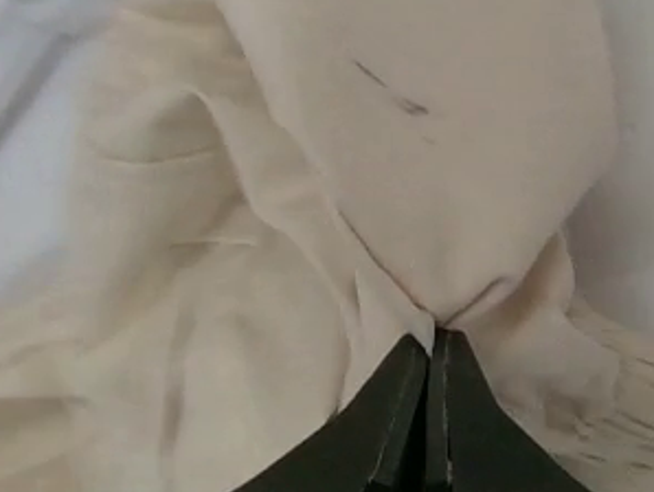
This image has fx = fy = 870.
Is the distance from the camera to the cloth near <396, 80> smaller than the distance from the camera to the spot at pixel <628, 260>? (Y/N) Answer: Y.
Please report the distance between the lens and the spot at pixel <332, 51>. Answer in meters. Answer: About 0.215 meters.
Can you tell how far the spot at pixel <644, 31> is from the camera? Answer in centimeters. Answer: About 29.8 centimeters.
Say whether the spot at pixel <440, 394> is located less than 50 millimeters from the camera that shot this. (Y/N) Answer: N.
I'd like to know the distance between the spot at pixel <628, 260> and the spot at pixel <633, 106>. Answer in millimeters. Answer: About 56 millimeters.
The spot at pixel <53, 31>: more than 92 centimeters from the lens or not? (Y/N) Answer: N.
